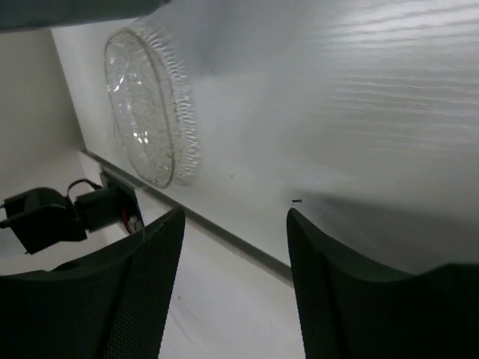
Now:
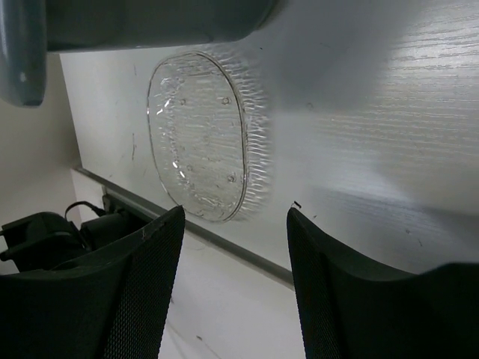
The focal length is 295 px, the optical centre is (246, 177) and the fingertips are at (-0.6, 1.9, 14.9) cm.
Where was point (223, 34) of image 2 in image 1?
[136, 10]
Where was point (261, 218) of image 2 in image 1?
[200, 182]
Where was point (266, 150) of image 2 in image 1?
[193, 117]
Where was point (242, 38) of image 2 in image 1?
[151, 13]
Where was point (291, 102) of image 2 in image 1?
[202, 70]
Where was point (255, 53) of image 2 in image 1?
[173, 25]
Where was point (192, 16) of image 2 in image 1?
out of view
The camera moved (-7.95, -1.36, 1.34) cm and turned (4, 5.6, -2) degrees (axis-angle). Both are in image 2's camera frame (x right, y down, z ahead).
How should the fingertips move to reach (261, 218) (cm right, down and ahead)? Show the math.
Match in image 1: (200, 182)
Lens distortion: small
Without the rotation = (200, 182) rotated by (-4, -5.6, 2) degrees = (169, 201)
Shift in x = 169 - 261 = -92 px
Pixels from centre = 169 - 246 = -77 px
Depth = (focal length × move right - pixels from centre × move ahead) / shift = (295 × (-7.95) - (-77) × 1.34) / (-92) = (-2345.25 - (-103.18)) / (-92) = -2242.07 / (-92) = 24.4 cm
Right of the camera = (x - centre x) × depth / focal length = (261 - 246) × 24.4 / 295 = 1.2 cm
Down from the camera = (y - centre y) × depth / focal length = (218 - 177) × 24.4 / 295 = 3.4 cm
From the fingertips = (right, down, depth) - fingertips = (1.2, 3.4, 24.4) - (-0.6, 1.9, 14.9) = (1.8, 1.5, 9.5) cm
Between the fingers? no
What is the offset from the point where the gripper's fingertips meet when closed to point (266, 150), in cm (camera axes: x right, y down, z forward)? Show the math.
Match in image 1: (193, 117)
Lens distortion: small
Without the rotation = (193, 117) rotated by (-4, -5.6, 2) degrees = (165, 135)
Shift in x = 165 - 266 = -101 px
Pixels from centre = 165 - 246 = -81 px
Depth = (focal length × move right - pixels from centre × move ahead) / shift = (295 × (-7.95) - (-81) × 1.34) / (-101) = (-2345.25 - (-108.54)) / (-101) = -2236.71 / (-101) = 22.1 cm
Right of the camera = (x - centre x) × depth / focal length = (266 - 246) × 22.1 / 295 = 1.5 cm
Down from the camera = (y - centre y) × depth / focal length = (150 - 177) × 22.1 / 295 = -2.0 cm
From the fingertips = (right, down, depth) - fingertips = (1.5, -2.0, 22.1) - (-0.6, 1.9, 14.9) = (2.1, -3.9, 7.2) cm
Between the fingers? no
